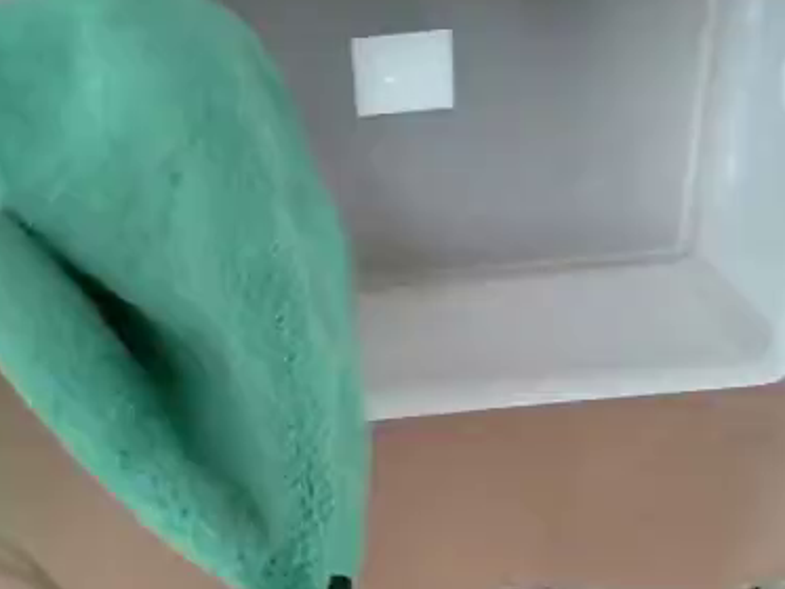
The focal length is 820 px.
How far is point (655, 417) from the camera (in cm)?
51.0
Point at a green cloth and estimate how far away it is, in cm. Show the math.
Position in the image: (144, 251)
Edge pixels: (4, 371), (342, 236)
Apparent span = sqrt((342 - 4)^2 + (371 - 236)^2) = 364 px
Real span ≈ 8.1 cm
Distance = focal length * real span / apparent span = 820 * 8.1 / 364 = 18.2 cm
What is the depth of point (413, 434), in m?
0.511
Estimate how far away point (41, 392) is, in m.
0.167
